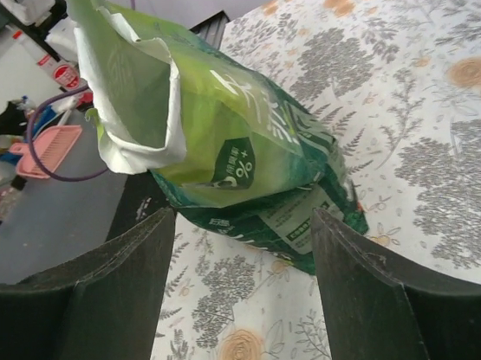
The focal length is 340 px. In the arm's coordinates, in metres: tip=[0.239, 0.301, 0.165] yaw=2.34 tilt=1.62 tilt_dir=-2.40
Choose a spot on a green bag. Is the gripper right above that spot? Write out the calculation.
Green bag: at (238, 156)
Going straight down, the gripper lands at: (242, 214)
Error right in the picture ≈ 0.005 m
Error up in the picture ≈ 0.023 m
Picture right, in the arm's axes = (cos(yaw), sin(yaw)) = (cos(2.34), sin(2.34)) = (-0.696, 0.718)
Picture up, in the arm's axes = (-sin(yaw), cos(yaw)) = (-0.718, -0.696)
Move = error right × picture right + error up × picture up = 0.005 × (-0.696, 0.718) + 0.023 × (-0.718, -0.696) = (-0.020, -0.012) m
New position = tip + move = (0.239, 0.301) + (-0.020, -0.012) = (0.219, 0.289) m
Distance to move = √((-0.020)² + (-0.012)²) = 0.023 m
Lined up (within 0.02 m)? 0.023 ≥ 0.02, so no
